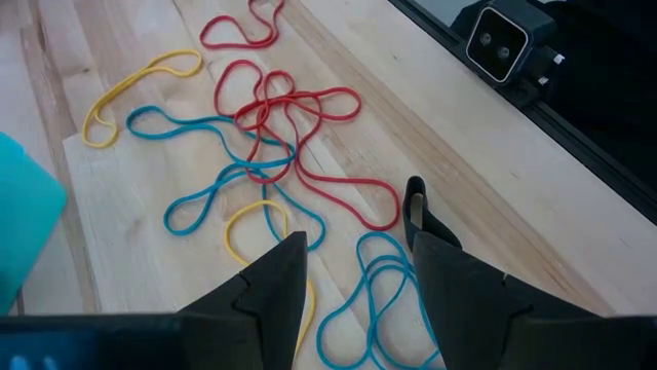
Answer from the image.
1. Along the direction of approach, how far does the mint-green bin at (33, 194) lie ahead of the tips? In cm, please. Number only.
10.2
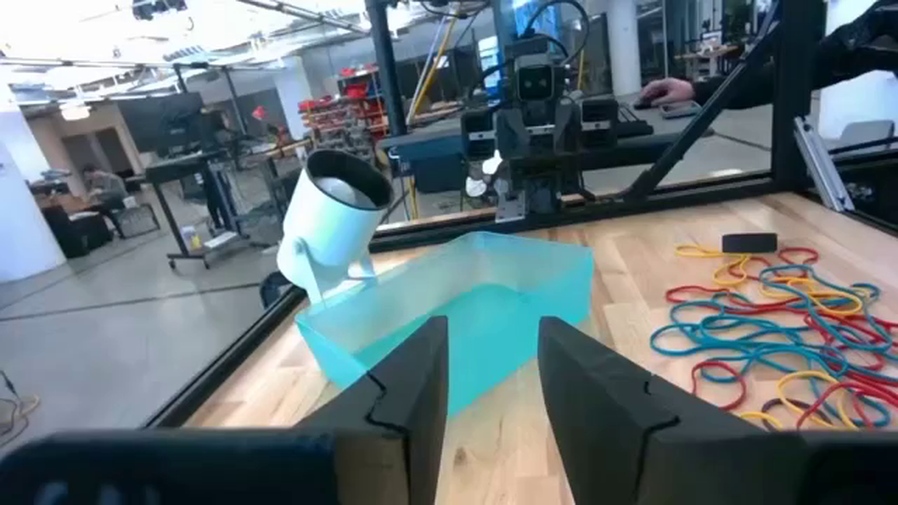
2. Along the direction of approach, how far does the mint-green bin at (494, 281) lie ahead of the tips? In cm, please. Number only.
32.3
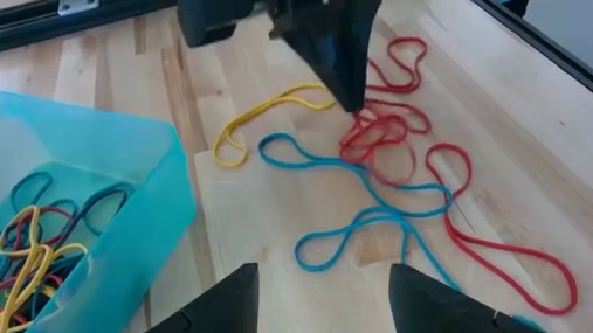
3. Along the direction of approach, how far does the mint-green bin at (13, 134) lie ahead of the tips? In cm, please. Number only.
20.9
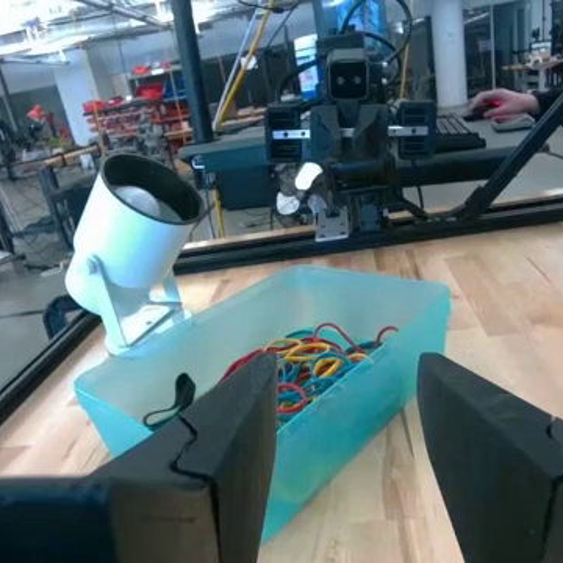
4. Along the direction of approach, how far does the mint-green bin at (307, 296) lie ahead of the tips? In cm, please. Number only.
37.2
